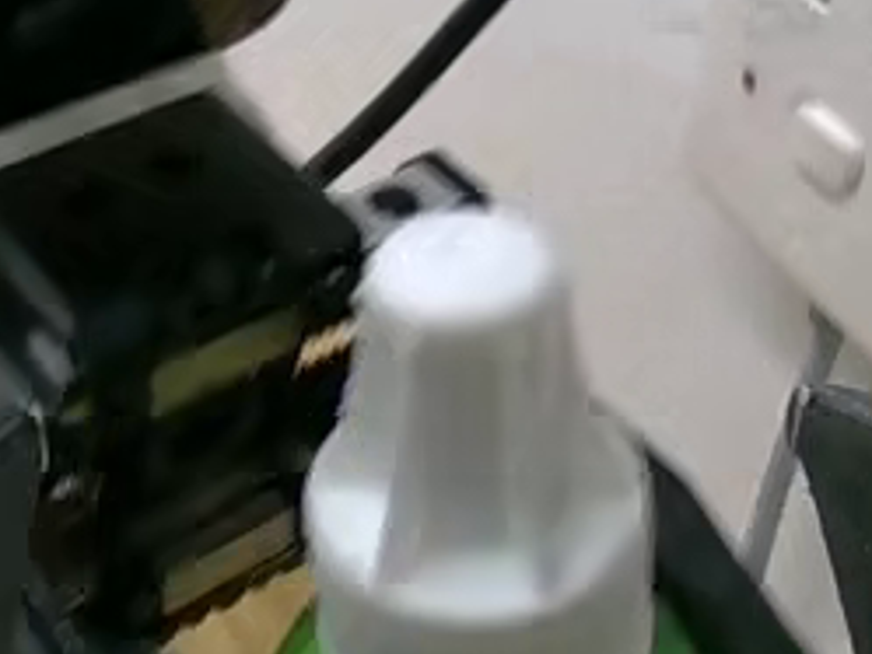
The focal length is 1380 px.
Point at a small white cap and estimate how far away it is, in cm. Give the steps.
Location: (474, 505)
Endpoints: (307, 505), (646, 477)
Size in pixels = sqrt((646 - 307)^2 + (505 - 477)^2) = 340 px
Actual size: about 2.8 cm
Distance from the camera = focal length * actual size / size in pixels = 1380 * 2.8 / 340 = 11.4 cm
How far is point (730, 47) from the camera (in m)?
0.30
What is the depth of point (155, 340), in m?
0.14
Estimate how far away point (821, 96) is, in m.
0.28
